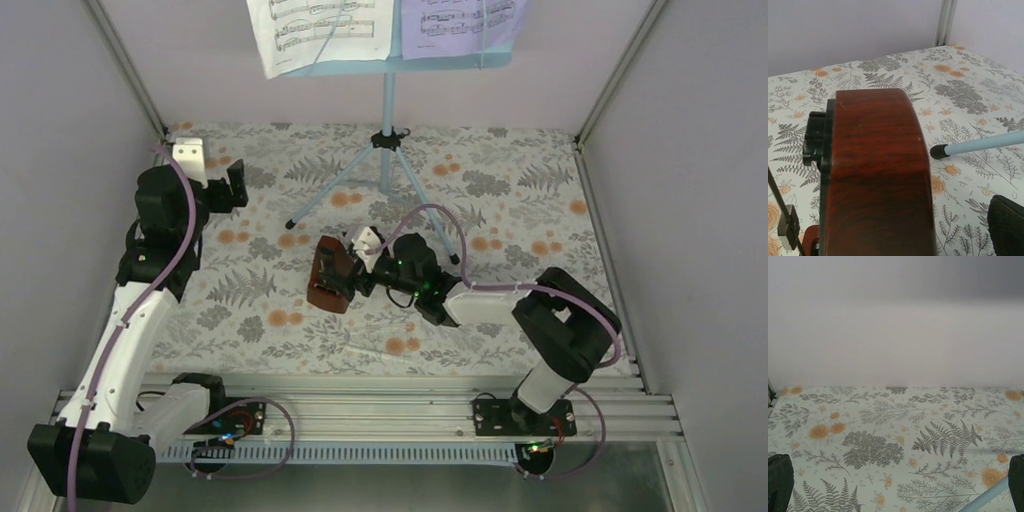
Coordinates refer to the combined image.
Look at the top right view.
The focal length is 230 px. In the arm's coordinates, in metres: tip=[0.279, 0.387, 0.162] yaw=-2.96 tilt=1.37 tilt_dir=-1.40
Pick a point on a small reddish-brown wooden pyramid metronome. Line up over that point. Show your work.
Small reddish-brown wooden pyramid metronome: pixel (874, 149)
Spot straight below the gripper: (876, 211)
Offset right in the image ≈ -0.002 m
Offset up in the image ≈ -0.014 m (as if seen from straight overhead; perspective puts the point's pixel above the landing spot)
Image right, in the arm's axes = (cos(yaw), sin(yaw)) = (cos(-2.96), sin(-2.96)) = (-0.984, -0.181)
Image up, in the arm's axes = (-sin(yaw), cos(yaw)) = (0.181, -0.984)
Move = offset right · image right + offset up · image up = -0.002 · (-0.984, -0.181) + (-0.014) · (0.181, -0.984) = (-0.001, 0.014) m
Target = tip + move = (0.279, 0.387) + (-0.001, 0.014) = (0.278, 0.401) m
Distance to move = √((-0.001)² + 0.014²) = 0.014 m
Lined up to begin with (within 0.02 m)? 0.014 < 0.02, so yes
